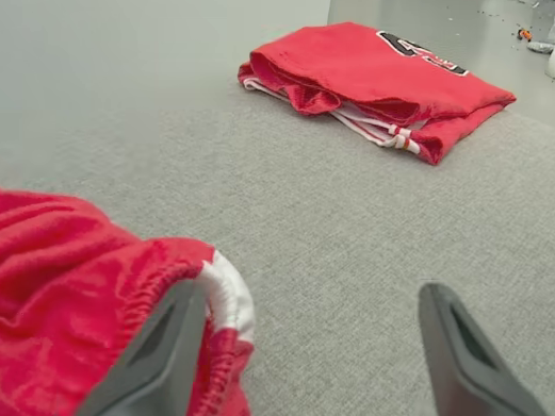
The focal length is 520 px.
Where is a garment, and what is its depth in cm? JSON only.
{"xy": [354, 73], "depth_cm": 40.3}
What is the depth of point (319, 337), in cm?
21.9
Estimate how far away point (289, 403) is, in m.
0.192
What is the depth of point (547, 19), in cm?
237.2
